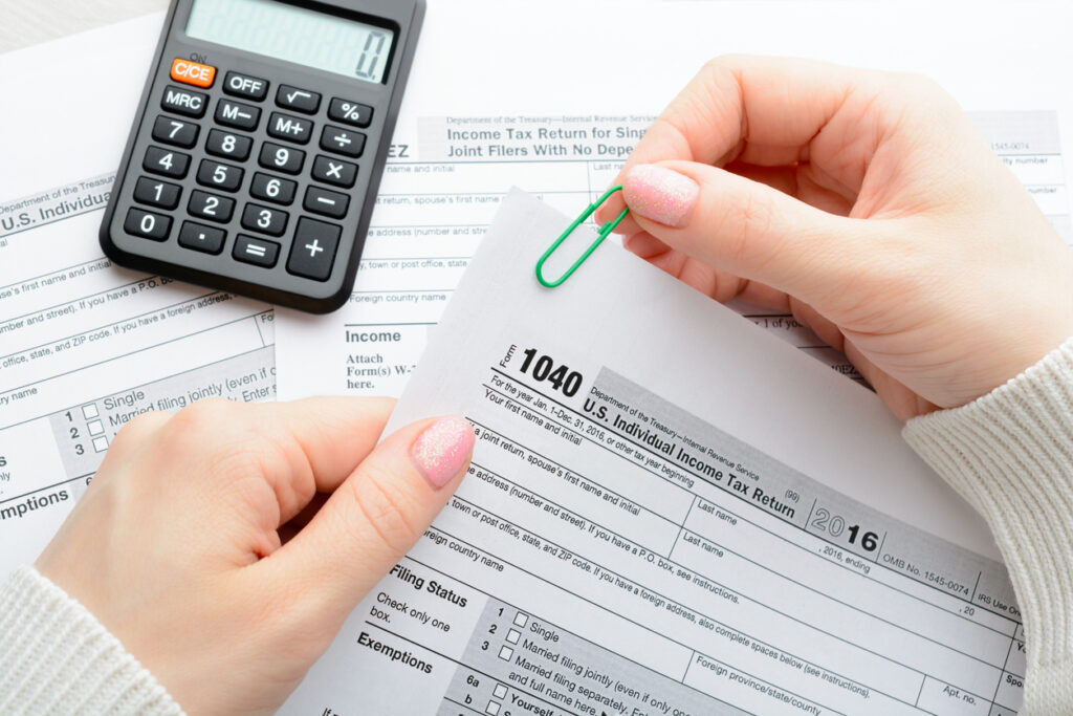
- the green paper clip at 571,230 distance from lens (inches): 10
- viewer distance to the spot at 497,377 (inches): 10
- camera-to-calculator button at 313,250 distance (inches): 11
